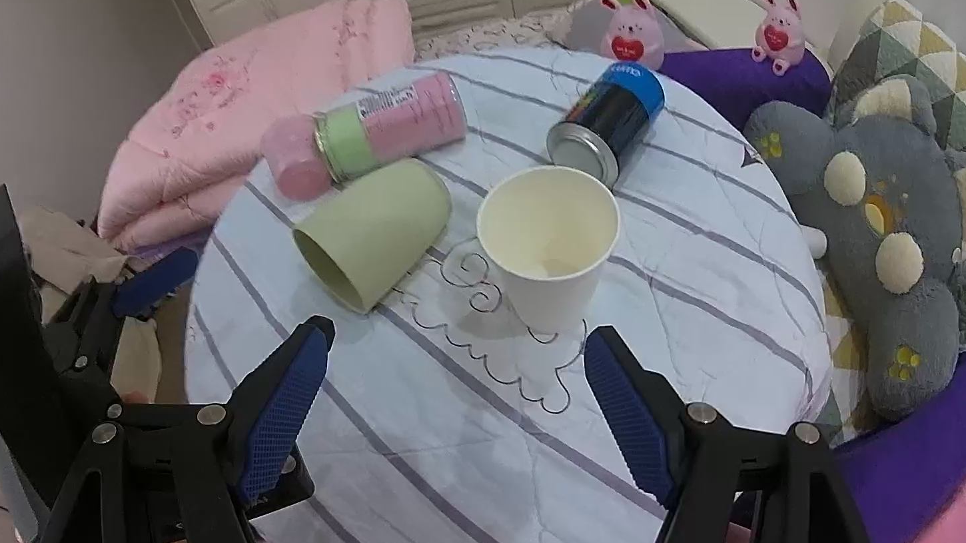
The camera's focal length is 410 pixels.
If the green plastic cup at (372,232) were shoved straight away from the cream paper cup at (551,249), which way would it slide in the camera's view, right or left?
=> left
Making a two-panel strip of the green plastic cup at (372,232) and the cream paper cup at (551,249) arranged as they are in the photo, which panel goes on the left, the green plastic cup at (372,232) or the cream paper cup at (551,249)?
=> the green plastic cup
